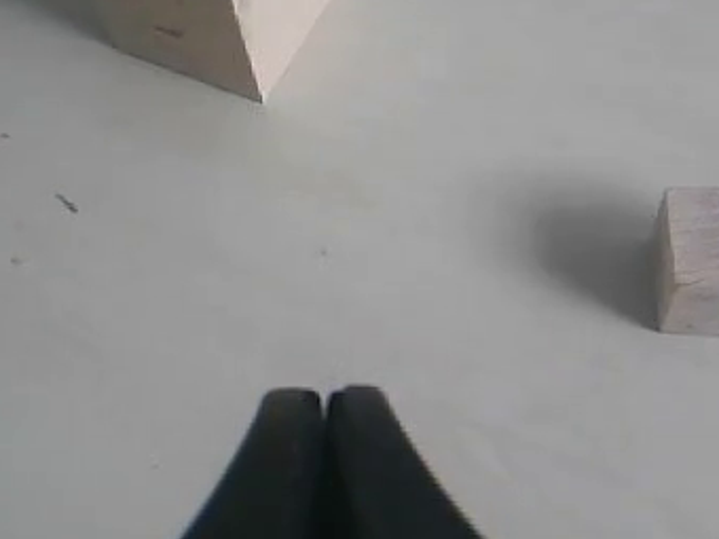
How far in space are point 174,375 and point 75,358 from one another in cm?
4.2

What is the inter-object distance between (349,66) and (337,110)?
24 millimetres

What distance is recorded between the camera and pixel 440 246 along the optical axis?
0.42 metres

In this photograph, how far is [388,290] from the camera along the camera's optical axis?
0.41 m

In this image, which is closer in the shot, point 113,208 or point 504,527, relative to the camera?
point 504,527

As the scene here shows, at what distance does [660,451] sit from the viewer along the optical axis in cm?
37.4

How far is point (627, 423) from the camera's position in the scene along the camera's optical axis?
1.243 ft

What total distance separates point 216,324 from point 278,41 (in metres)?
0.13

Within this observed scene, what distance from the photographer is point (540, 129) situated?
1.431ft

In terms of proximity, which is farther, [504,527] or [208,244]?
[208,244]

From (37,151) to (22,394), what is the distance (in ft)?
0.38

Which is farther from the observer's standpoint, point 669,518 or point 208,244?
point 208,244

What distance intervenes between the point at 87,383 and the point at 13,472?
4.1 cm

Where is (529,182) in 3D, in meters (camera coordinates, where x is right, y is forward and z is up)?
(0.069, 0.426, 0.035)

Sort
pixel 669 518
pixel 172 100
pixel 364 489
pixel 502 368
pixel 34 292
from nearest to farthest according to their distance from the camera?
1. pixel 364 489
2. pixel 669 518
3. pixel 502 368
4. pixel 34 292
5. pixel 172 100

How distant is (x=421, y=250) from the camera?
417 millimetres

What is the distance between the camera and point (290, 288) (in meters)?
0.42

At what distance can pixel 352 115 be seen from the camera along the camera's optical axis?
450mm

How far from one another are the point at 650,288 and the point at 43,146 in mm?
265

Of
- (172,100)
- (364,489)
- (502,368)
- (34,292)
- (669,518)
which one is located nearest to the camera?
(364,489)

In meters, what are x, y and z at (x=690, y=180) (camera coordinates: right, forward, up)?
(0.130, 0.418, 0.036)

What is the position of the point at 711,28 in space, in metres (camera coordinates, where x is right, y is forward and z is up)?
(0.151, 0.450, 0.104)

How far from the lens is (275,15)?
0.43m
